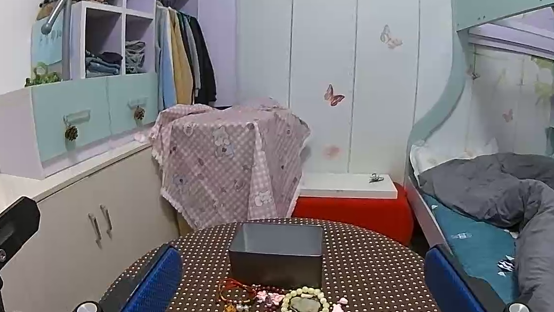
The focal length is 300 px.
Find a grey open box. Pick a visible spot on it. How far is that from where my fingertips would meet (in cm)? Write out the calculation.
Where the fingertips would meet: at (304, 246), depth ~ 12.9 cm
Grey open box: at (277, 255), depth ~ 42.5 cm
Ahead = object depth - fingertip depth = 42.5 - 12.9 = 29.6 cm
Right of the fingertips ~ -3.6 cm
Down from the fingertips ~ 9.7 cm
Straight-line distance = sqrt(ahead**2 + right**2 + down**2) = sqrt(29.6**2 + (-3.6)**2 + 9.7**2) = 31.4 cm
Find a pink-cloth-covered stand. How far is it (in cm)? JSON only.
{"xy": [228, 157], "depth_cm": 121.4}
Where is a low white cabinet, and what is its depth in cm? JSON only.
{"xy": [71, 202], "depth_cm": 71.6}
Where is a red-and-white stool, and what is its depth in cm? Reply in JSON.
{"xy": [351, 207], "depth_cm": 163.1}
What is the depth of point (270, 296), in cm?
41.8
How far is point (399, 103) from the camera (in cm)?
178.8
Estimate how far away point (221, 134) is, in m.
1.199
